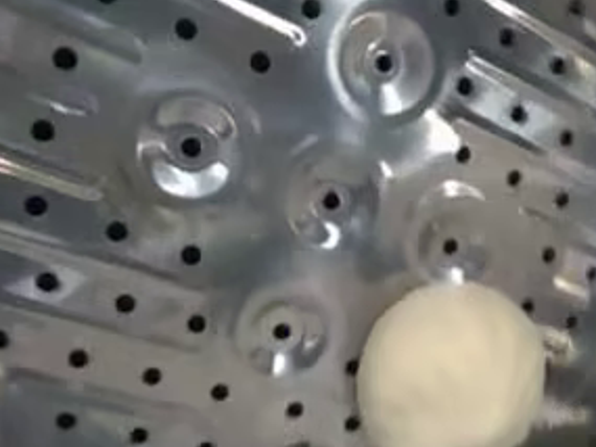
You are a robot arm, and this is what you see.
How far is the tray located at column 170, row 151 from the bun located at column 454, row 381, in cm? Roughly 12.1 cm.
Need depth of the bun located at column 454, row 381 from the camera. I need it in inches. Looks like 9.0 in.
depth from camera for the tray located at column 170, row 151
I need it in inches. Somewhere near 9.3 in.
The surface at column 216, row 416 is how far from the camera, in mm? Looks like 256 mm.
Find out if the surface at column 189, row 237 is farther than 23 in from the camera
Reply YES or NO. NO
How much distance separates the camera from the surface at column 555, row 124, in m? 0.262 m, roughly.
